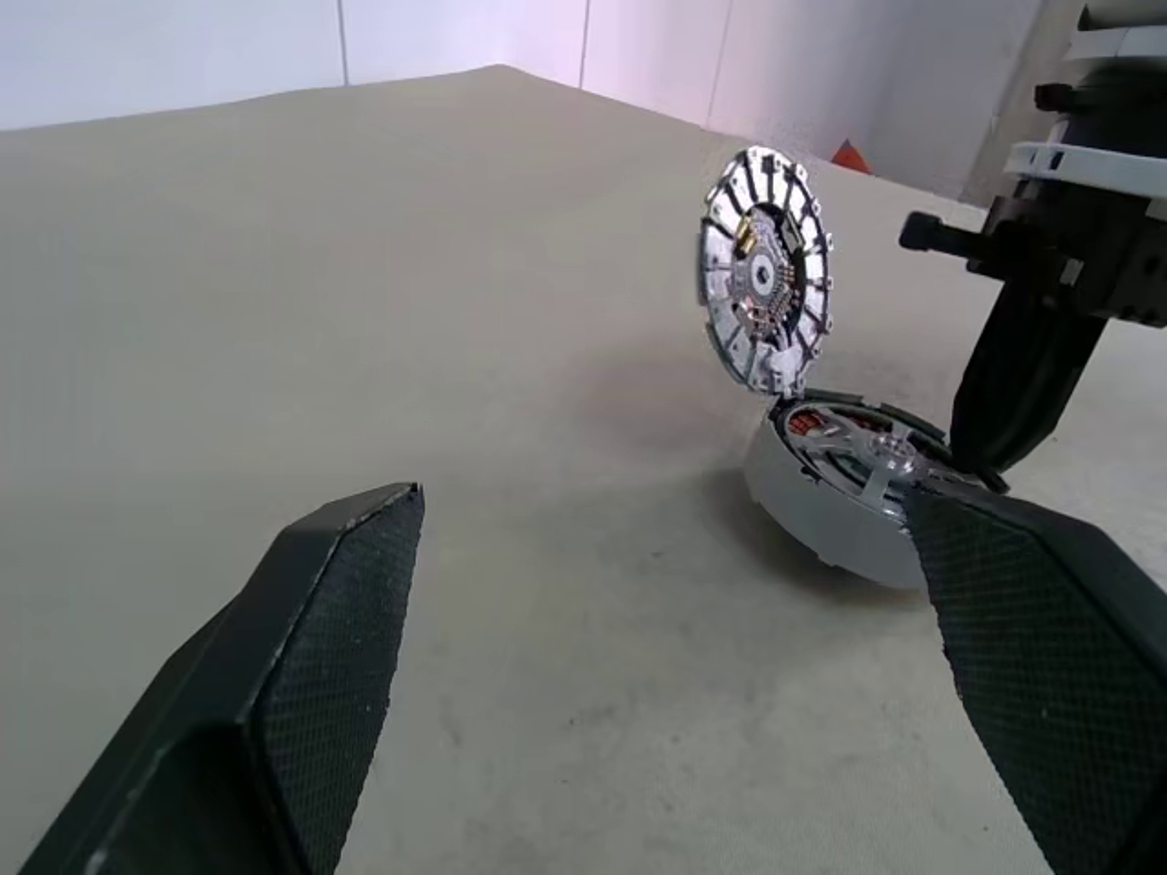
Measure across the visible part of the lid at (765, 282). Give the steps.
True size ≈ 8.3 cm
Endpoints: (765, 148), (765, 392)
Size in the image = 392 − 148 = 244 px
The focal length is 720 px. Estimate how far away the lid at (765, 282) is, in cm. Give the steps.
Distance from the camera = focal length × true size / size in the image = 720 × 8.3 / 244 = 24.5 cm
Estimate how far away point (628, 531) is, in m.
0.26
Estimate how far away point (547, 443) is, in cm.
29.0
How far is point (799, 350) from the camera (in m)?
0.26
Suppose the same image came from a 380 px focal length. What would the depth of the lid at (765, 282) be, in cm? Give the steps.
Distance from the camera = focal length × true size / size in the image = 380 × 8.3 / 244 = 12.9 cm
